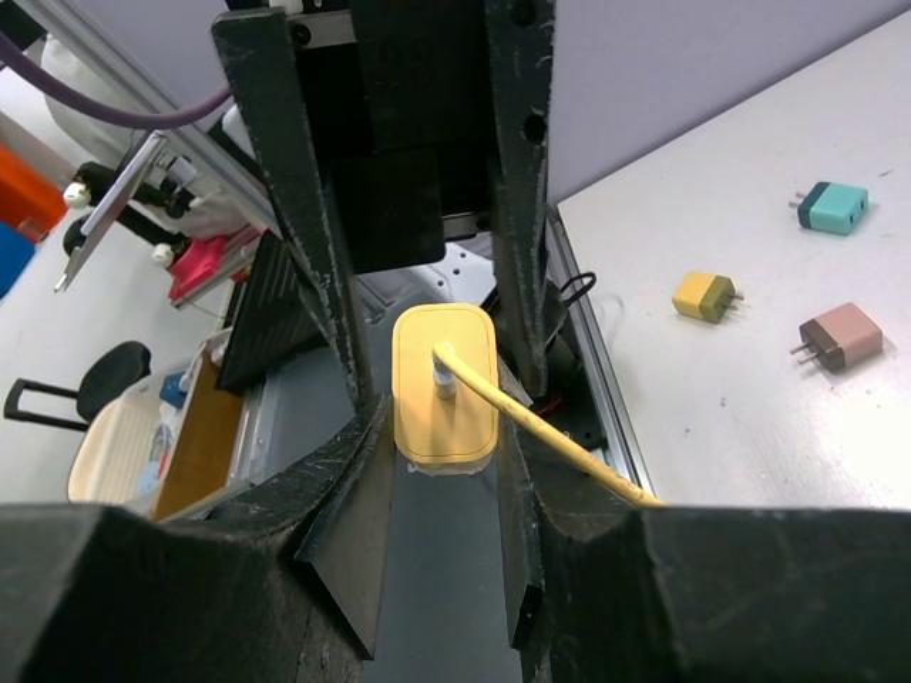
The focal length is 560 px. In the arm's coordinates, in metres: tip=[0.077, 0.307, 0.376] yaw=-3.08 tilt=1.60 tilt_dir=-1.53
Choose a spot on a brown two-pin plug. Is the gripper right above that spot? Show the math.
Brown two-pin plug: at (840, 337)
Going straight down, the gripper lands at: (751, 671)
Gap right in the image ≈ 0.142 m
Gap up in the image ≈ 0.217 m
Image right, in the arm's axes = (cos(yaw), sin(yaw)) = (cos(-3.08), sin(-3.08)) = (-0.998, -0.062)
Image up, in the arm's axes = (-sin(yaw), cos(yaw)) = (0.062, -0.998)
Move = gap right × image right + gap up × image up = 0.142 × (-0.998, -0.062) + 0.217 × (0.062, -0.998) = (-0.128, -0.225) m
Target = tip + move = (0.077, 0.307) + (-0.128, -0.225) = (-0.051, 0.082) m
Distance to move = √((-0.128)² + (-0.225)²) = 0.259 m
Lined up (within 0.02 m)? 0.259 ≥ 0.02, so no
